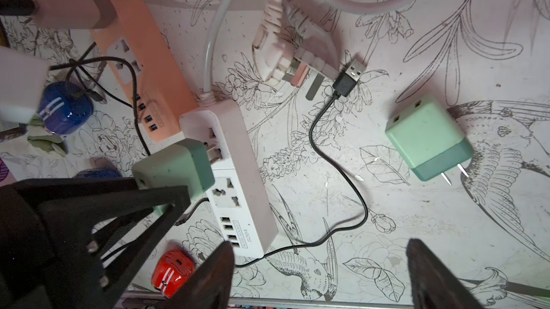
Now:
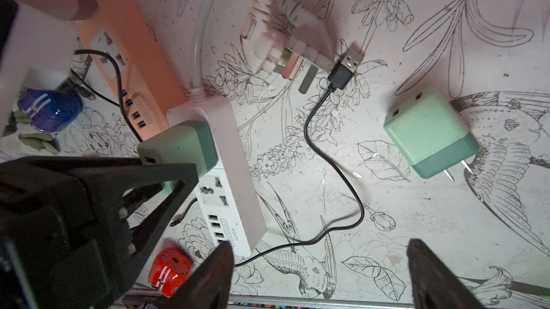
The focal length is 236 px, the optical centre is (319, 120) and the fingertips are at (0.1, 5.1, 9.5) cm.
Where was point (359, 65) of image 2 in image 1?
[362, 74]
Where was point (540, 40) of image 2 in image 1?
[528, 53]
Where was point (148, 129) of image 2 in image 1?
[159, 132]
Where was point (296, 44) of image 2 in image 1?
[304, 55]
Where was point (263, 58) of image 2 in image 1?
[273, 66]
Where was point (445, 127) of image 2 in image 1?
[442, 133]
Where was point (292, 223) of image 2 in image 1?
[296, 225]
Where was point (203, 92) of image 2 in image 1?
[213, 97]
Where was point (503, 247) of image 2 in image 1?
[498, 249]
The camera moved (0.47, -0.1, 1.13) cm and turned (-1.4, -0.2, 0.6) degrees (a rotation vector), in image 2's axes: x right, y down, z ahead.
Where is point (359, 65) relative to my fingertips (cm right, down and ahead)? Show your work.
Same point in image 1: (362, 74)
Lens distortion: small
Corrected for the turn = (362, 74) rotated by (1.4, 0.2, -0.6) degrees = (363, 67)
Disparity in x = 363 - 359 = 4 px, too small to triangulate
Depth by eye: about 17.6 cm
Right of the camera: about 2.9 cm
Down from the camera: about -3.8 cm
Offset = (right, down, depth) - fingertips = (2.9, -3.8, 17.6) - (0.1, 5.1, 9.5) = (2.8, -8.9, 8.1) cm
Between the fingers? no
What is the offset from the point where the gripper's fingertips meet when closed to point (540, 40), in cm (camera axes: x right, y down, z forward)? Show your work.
Same point in image 1: (528, 53)
Lens distortion: small
Corrected for the turn = (528, 53) rotated by (1.4, 0.2, -0.6) degrees = (530, 44)
Disparity in x = 530 - 540 = -10 px
Pixels from centre = 530 - 319 = 211 px
Depth = (focal length * move right - pixels from centre * move ahead) / disparity = (236 * 0.47 - 211 * 1.13) / (-10) = (110.92 - 238.43) / (-10) = -127.51 / (-10) = 12.8 cm
Right of the camera: about 12.0 cm
Down from the camera: about -4.0 cm
Offset = (right, down, depth) - fingertips = (12.0, -4.0, 12.8) - (0.1, 5.1, 9.5) = (11.9, -9.1, 3.3) cm
Between the fingers? no
